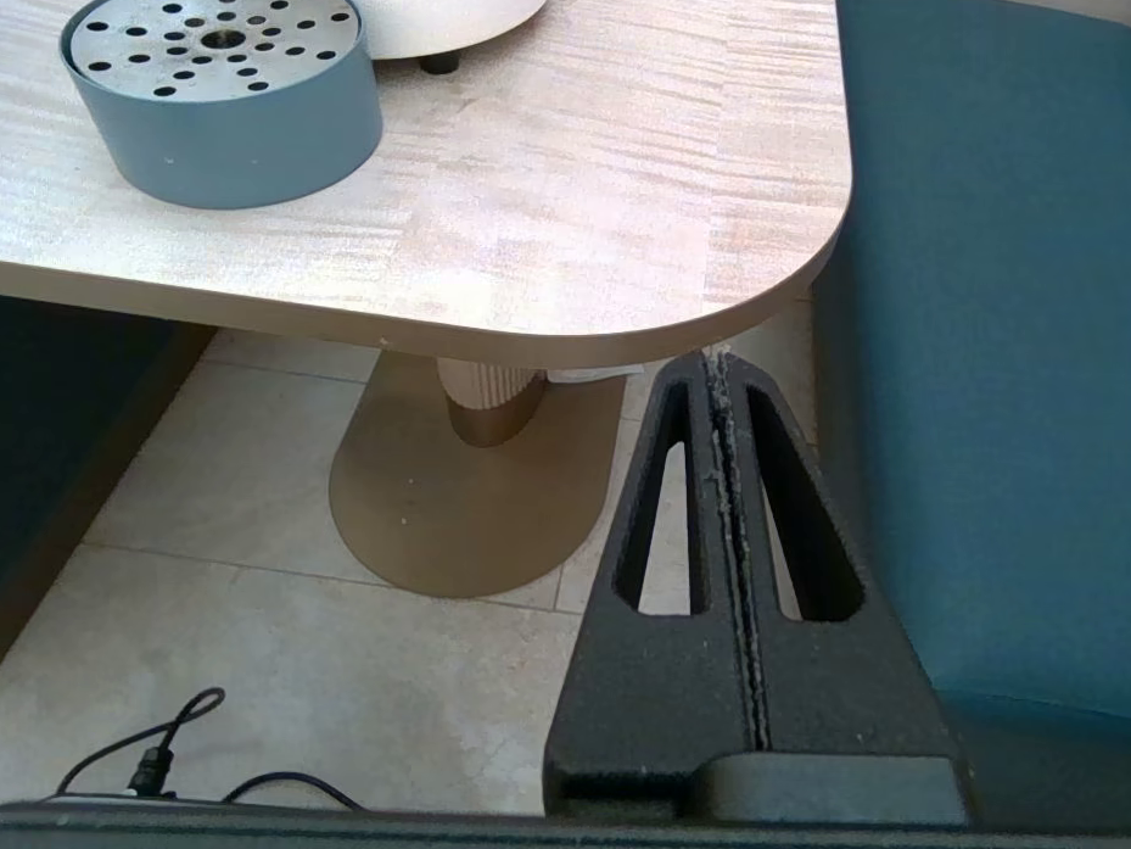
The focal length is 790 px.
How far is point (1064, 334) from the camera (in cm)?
77.3
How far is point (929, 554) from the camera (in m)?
0.610
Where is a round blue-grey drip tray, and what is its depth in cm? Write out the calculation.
Location: (223, 89)
Endpoints: (91, 118), (369, 54)
Size in pixels = sqrt((369 - 91)^2 + (118 - 54)^2) = 285 px
Actual size ≈ 11.5 cm
Depth = focal length * actual size / size in pixels = 790 * 11.5 / 285 = 31.9 cm
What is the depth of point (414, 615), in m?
0.965
